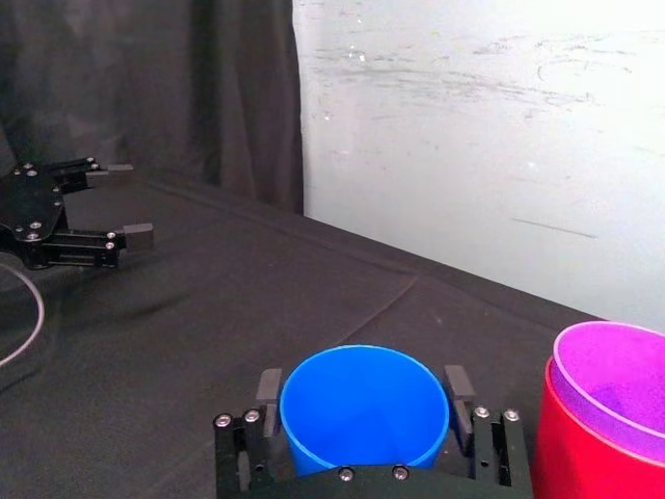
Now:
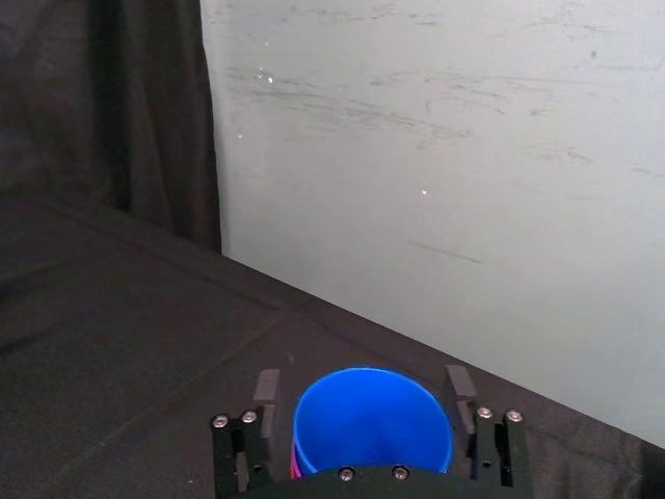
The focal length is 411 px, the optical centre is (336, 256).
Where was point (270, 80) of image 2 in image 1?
[362, 58]
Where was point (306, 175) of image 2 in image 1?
[397, 153]
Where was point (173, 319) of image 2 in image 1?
[307, 283]
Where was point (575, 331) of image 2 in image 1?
out of view
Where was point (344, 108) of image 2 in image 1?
[442, 81]
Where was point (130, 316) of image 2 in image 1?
[265, 280]
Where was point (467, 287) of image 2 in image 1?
[576, 264]
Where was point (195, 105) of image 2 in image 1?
[285, 88]
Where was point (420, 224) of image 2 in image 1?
[524, 198]
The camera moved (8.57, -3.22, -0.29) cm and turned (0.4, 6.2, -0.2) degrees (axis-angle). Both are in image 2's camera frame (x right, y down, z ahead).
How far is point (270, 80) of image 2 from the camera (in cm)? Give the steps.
Match in image 1: (362, 58)
Lens distortion: small
With the camera's turn undone = (362, 58) rotated by (-0.4, -6.2, 0.2) degrees = (318, 62)
Shift in x = 318 - 270 = 48 px
Pixels from centre = 318 - 336 = -18 px
Depth = (focal length * move right - pixels from centre * move ahead) / shift = (411 * 8.57 - (-18) * (-0.29)) / 48 = (3522.27 - 5.22) / 48 = 3517.05 / 48 = 73.3 cm
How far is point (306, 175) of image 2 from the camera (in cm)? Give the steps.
Match in image 1: (397, 153)
Lens distortion: small
With the camera's turn undone = (397, 153) rotated by (-0.4, -6.2, 0.2) degrees = (352, 157)
Shift in x = 352 - 306 = 46 px
Pixels from centre = 352 - 336 = 16 px
Depth = (focal length * move right - pixels from centre * move ahead) / shift = (411 * 8.57 - 16 * (-0.29)) / 46 = (3522.27 - (-4.64)) / 46 = 3526.91 / 46 = 76.7 cm
